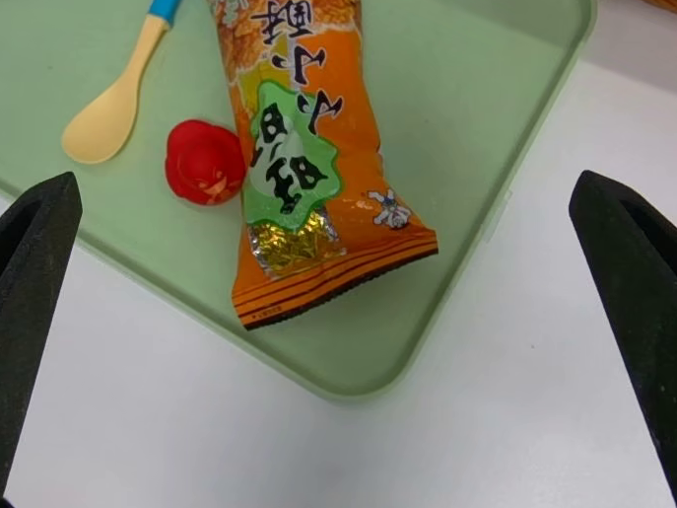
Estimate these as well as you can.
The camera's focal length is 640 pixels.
Prompt: Camera distance of the small red toy duck at x=205, y=162, in centimetres?
Response: 33.2cm

Prompt: Range to the orange snack bag at x=311, y=126, in centimetres?
Response: 31.0cm

Prompt: Estimate depth: pixel x=549, y=99. Use centimetres.
Response: 35.0cm

Prompt: Is pixel x=8, y=430 farther from the camera than pixel x=174, y=317, or is it the other way around?
Response: pixel x=174, y=317

